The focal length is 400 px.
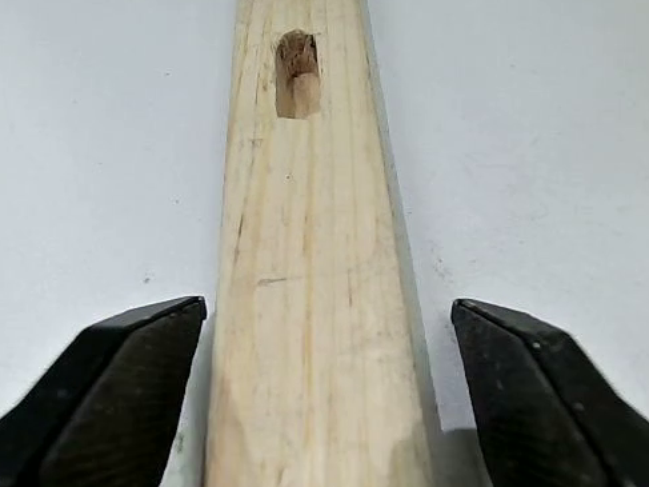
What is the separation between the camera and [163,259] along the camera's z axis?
11.7 cm

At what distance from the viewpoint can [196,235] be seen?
0.120 m

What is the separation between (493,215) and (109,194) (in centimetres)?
11.5

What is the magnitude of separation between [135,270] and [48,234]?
31 millimetres

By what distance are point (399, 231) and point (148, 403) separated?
7.4cm

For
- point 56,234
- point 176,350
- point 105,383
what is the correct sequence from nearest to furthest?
point 105,383 → point 176,350 → point 56,234

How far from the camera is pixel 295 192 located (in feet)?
0.326

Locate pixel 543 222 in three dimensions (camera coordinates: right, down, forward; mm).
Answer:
(61, -6, 113)

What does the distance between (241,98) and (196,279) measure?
0.051 m

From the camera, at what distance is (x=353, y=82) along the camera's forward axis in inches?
4.75

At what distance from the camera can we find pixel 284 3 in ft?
0.448

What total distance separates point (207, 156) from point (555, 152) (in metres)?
0.108

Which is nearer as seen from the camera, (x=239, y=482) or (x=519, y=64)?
(x=239, y=482)

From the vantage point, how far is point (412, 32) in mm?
156

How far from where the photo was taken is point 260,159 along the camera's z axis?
0.105m

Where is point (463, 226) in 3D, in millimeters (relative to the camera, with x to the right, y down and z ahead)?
(39, -5, 114)

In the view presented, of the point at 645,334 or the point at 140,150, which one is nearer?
the point at 645,334

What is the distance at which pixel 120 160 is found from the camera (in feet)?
0.444

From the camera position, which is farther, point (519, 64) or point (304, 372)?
point (519, 64)

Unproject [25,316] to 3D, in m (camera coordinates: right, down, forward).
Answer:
(-0.080, 0.020, 0.111)

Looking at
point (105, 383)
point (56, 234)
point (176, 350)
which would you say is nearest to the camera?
point (105, 383)

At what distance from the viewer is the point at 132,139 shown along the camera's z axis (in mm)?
139

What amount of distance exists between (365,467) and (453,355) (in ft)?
0.139
